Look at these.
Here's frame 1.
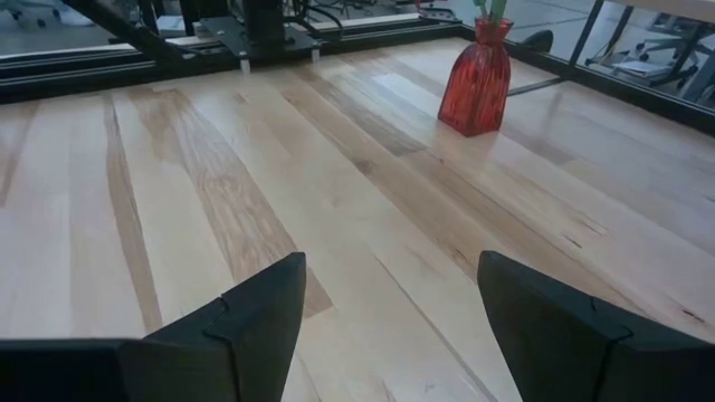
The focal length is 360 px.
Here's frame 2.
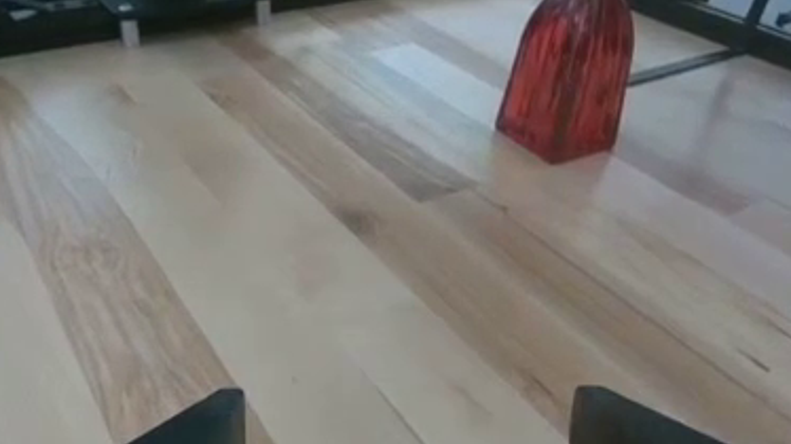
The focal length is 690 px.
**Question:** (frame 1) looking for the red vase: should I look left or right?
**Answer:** right

